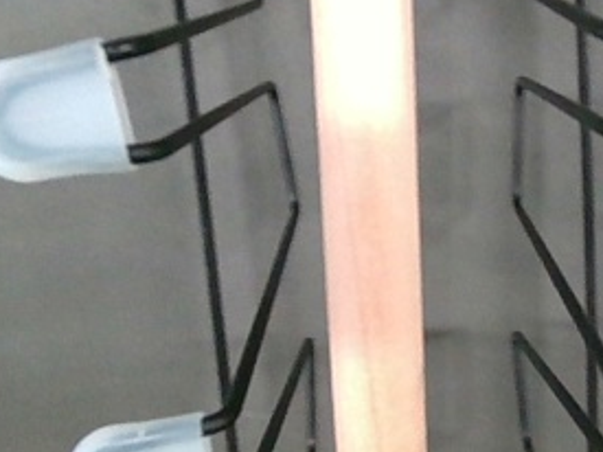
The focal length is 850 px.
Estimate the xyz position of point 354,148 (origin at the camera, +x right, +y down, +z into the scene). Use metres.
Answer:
(0.008, -0.011, 0.120)

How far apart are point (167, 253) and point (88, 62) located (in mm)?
201

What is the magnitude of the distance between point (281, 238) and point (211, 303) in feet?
0.121

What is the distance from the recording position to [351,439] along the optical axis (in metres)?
0.129

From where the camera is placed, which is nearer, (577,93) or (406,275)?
(406,275)

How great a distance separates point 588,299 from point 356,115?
0.763 ft

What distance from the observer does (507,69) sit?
1.010 ft

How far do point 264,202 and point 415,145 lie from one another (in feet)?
0.678

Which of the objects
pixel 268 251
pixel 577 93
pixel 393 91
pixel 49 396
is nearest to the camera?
pixel 393 91

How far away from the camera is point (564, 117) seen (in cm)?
31.0

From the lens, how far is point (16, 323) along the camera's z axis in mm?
350

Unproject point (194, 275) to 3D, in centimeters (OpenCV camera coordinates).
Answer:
(-4.0, 1.9, 33.9)

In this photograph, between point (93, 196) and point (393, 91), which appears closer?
point (393, 91)

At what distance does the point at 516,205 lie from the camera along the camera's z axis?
0.316m

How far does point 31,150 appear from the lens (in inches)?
5.59

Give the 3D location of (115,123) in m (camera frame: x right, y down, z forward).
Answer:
(-0.029, -0.016, 0.141)

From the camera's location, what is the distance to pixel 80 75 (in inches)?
5.53

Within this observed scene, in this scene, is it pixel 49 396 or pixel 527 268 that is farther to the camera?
pixel 49 396

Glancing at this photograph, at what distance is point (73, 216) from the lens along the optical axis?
1.109 feet

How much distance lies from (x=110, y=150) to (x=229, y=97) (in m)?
0.183

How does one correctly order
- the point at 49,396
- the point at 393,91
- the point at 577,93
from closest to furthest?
the point at 393,91
the point at 577,93
the point at 49,396

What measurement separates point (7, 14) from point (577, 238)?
22.4 cm

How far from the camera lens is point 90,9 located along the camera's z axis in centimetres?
32.0
